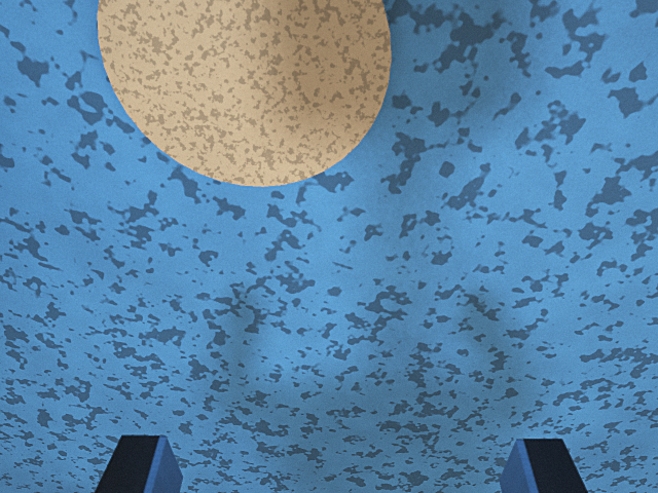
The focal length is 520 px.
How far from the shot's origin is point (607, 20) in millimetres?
162

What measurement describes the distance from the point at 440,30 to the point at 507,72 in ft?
0.090

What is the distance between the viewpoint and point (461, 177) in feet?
0.652

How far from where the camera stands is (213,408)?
30.0cm

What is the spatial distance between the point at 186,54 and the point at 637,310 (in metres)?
0.221

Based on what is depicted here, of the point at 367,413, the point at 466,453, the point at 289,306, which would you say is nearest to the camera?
the point at 289,306

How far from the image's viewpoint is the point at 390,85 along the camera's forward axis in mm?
177

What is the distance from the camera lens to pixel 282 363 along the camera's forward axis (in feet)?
0.893

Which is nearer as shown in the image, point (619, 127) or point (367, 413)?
point (619, 127)

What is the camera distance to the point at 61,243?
0.745 ft

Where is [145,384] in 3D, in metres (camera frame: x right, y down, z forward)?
(-0.102, 0.077, 0.288)

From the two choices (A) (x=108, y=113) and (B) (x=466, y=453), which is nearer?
(A) (x=108, y=113)

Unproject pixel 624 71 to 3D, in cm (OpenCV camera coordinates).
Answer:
(9.7, -5.8, 17.1)

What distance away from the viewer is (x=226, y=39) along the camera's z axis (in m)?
0.166

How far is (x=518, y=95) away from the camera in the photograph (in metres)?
0.178

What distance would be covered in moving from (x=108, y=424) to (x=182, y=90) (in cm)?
22.8

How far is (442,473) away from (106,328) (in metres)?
0.226

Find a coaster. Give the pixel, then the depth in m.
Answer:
[249,80], 0.174 m
